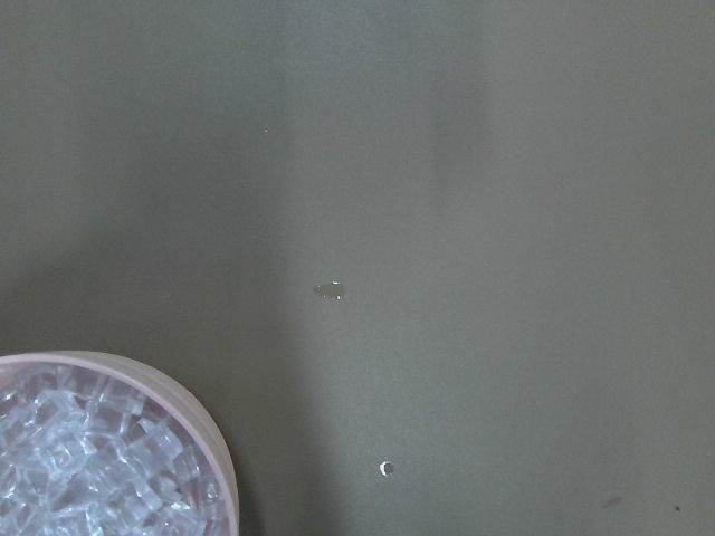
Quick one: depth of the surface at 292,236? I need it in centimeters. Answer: 35.6 centimeters.
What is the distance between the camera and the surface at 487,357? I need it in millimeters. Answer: 366 millimeters.
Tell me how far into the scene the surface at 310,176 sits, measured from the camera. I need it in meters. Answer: 0.352 meters.
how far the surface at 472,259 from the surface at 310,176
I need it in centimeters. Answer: 12.6 centimeters.
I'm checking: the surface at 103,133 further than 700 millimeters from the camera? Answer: No.
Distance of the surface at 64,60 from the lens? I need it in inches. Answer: 13.5 inches.
